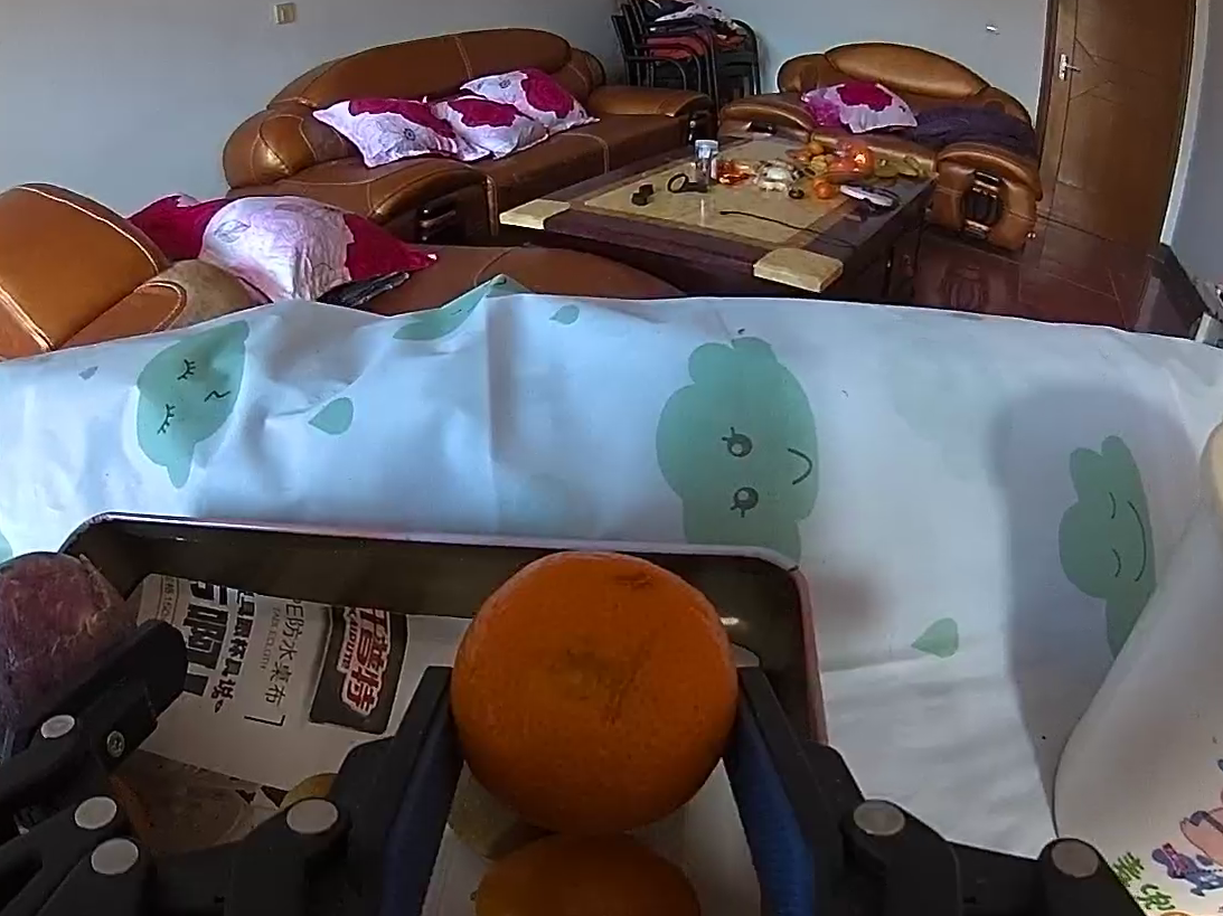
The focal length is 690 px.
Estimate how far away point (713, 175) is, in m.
1.634
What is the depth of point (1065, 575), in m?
0.163
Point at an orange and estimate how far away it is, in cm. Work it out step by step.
Position in the image: (594, 673)
Edges: (451, 692), (736, 692)
Size in pixels = 736 - 451 = 285 px
Actual size ≈ 4.3 cm
Distance from the camera = focal length · actual size / size in pixels = 690 · 4.3 / 285 = 10.4 cm
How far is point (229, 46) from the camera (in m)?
1.893
